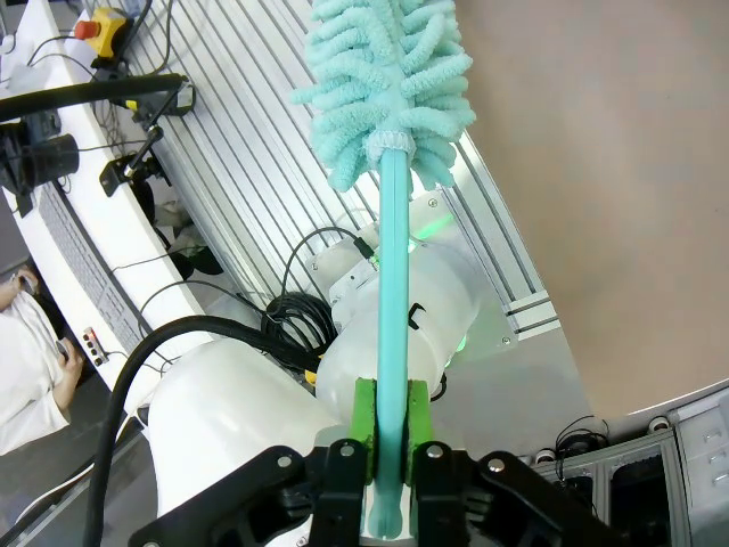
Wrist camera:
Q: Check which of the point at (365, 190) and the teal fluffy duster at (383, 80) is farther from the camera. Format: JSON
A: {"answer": "point at (365, 190)"}
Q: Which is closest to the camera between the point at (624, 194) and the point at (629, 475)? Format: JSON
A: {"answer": "point at (624, 194)"}
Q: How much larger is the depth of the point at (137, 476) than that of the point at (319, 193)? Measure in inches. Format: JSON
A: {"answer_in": 35.5}
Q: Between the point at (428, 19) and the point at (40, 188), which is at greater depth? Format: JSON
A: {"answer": "point at (40, 188)"}
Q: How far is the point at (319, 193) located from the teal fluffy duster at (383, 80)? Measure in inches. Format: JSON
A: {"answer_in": 17.6}
